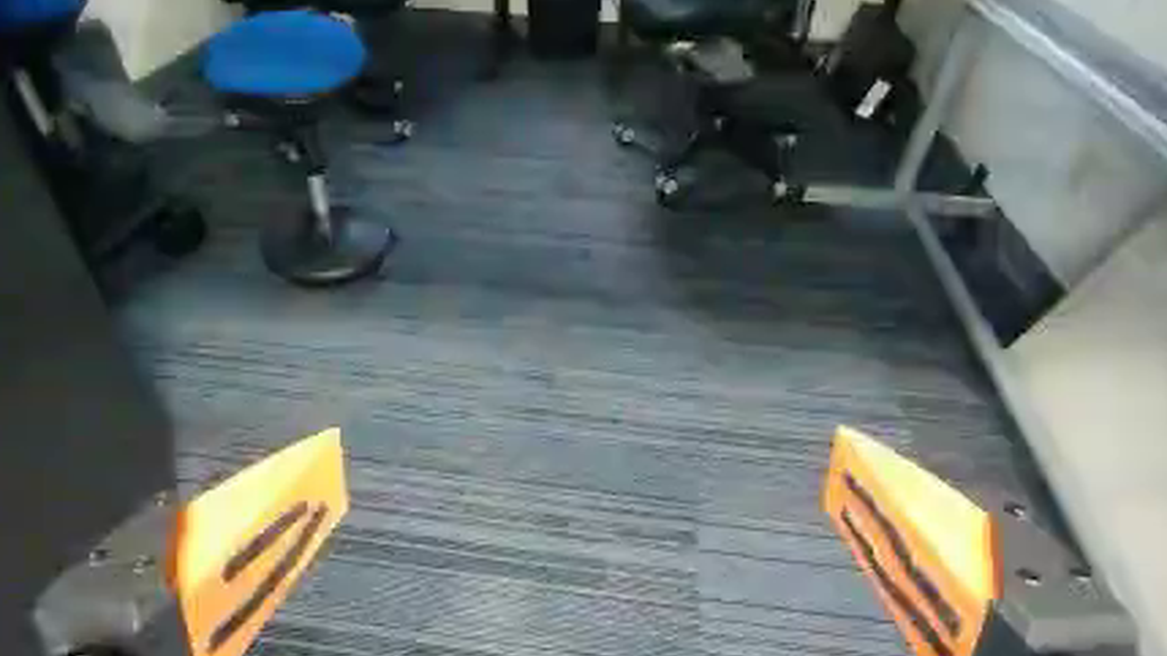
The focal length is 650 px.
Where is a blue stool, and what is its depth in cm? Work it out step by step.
Pixel: (278, 66)
Endpoints: (267, 11), (357, 279)
Apparent size = sqrt((357 - 267)^2 + (279 - 11)^2) = 283 px
Actual size: about 62.2 cm
Depth = focal length * actual size / apparent size = 650 * 62.2 / 283 = 142.9 cm
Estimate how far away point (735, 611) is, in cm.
105.2
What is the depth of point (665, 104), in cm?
259.4
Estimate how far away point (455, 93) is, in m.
2.61
